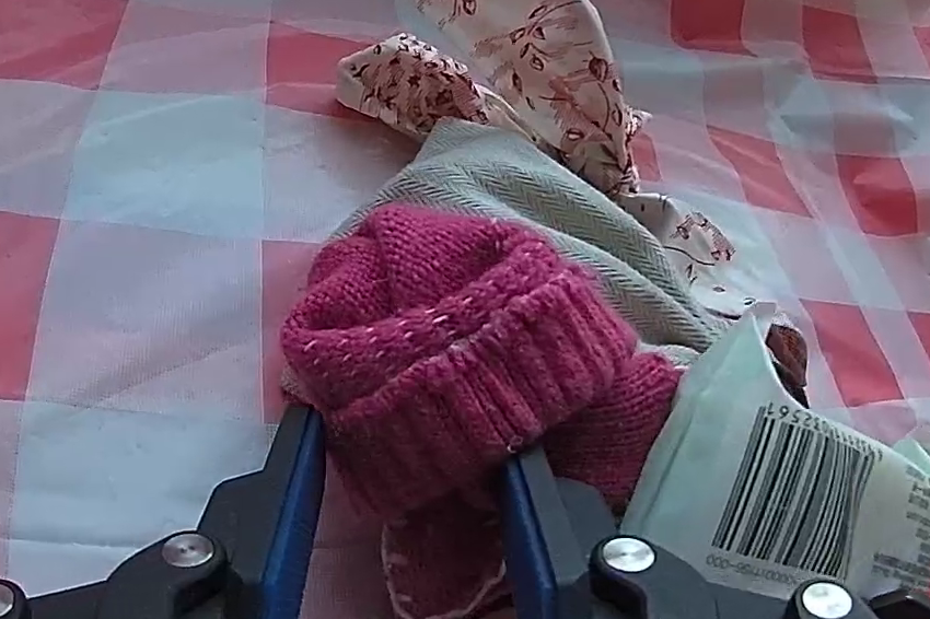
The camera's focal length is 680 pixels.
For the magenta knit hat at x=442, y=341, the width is 2.0 inches.
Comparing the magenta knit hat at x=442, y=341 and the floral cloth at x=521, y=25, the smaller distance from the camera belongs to the magenta knit hat.
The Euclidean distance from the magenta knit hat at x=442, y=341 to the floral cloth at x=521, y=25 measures 4.7 inches.
